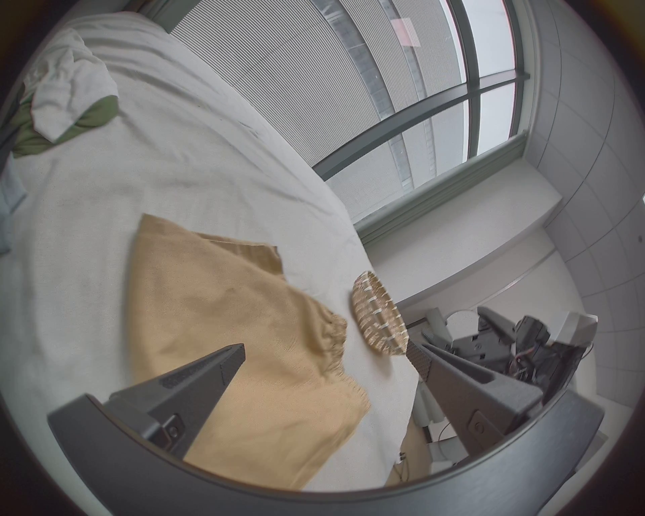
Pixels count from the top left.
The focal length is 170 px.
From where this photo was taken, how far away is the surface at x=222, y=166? The surface at x=222, y=166 sits 26.7 centimeters from the camera.
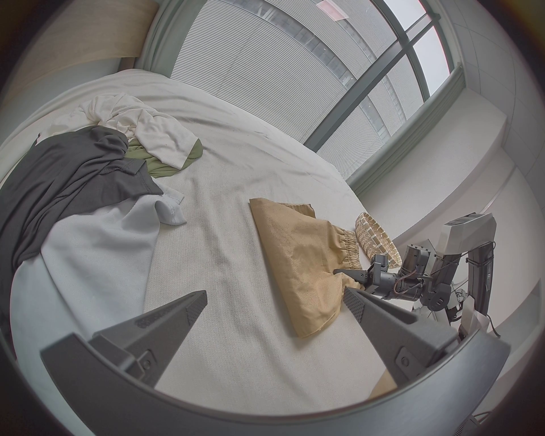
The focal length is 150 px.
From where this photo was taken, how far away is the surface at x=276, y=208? The surface at x=276, y=208 sits 29.0 centimeters from the camera.
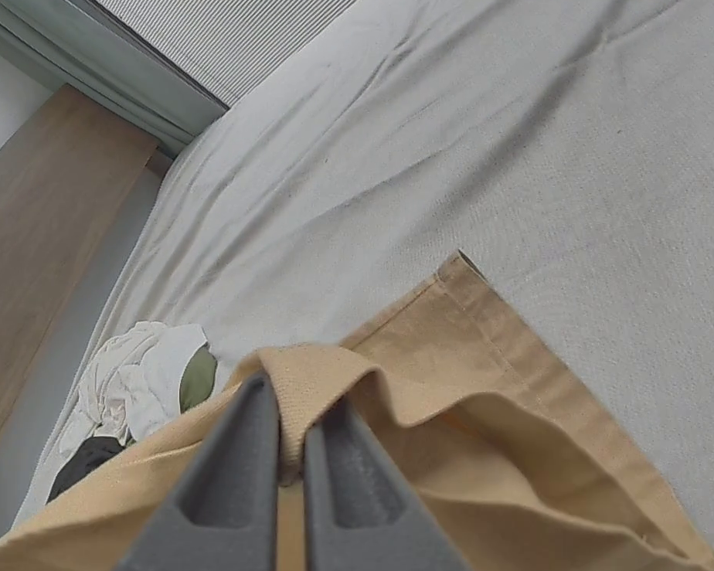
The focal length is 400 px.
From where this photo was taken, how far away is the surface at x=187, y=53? The surface at x=187, y=53 sits 102.1 centimeters from the camera.
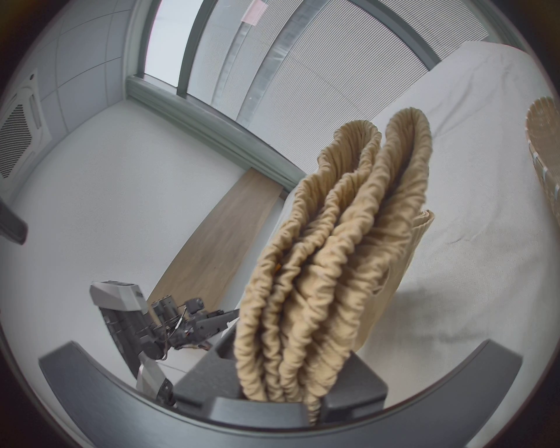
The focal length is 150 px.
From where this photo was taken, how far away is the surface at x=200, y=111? The surface at x=200, y=111 sits 108.1 centimeters from the camera.
